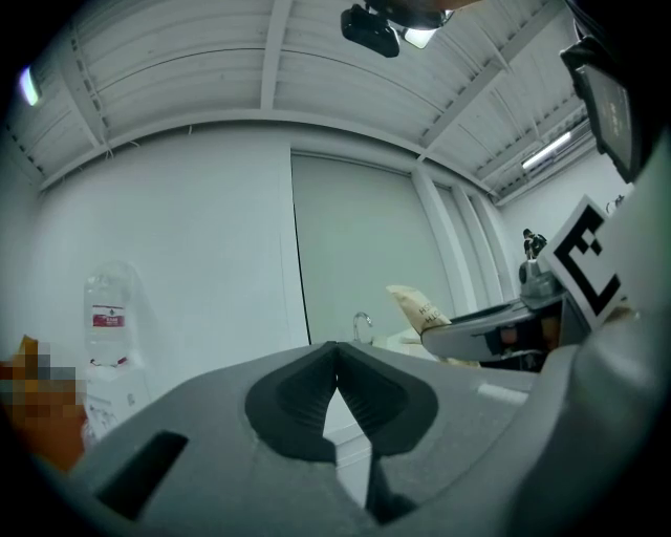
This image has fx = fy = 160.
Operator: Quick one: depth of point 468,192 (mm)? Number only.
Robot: 2515
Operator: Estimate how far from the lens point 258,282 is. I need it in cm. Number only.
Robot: 80.1
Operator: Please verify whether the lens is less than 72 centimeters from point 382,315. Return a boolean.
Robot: False
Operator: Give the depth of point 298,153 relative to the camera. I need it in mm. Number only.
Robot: 1381
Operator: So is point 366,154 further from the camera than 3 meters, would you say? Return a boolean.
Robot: False
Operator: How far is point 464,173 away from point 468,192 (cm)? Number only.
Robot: 54.7
